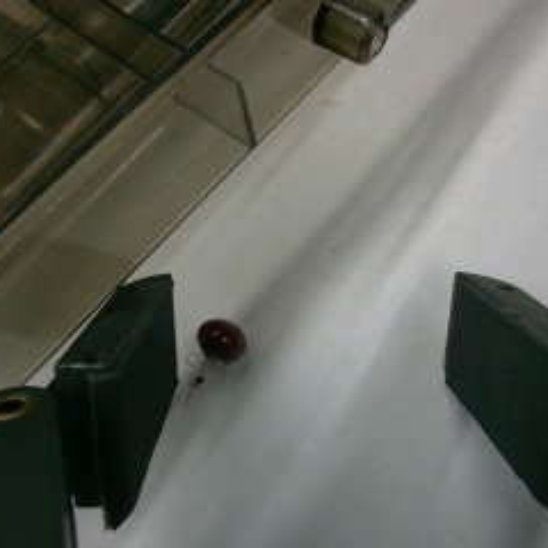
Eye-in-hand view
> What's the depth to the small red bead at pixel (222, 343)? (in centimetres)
Roughly 11.1 centimetres.
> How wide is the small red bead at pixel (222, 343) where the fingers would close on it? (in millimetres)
Something like 11 millimetres.
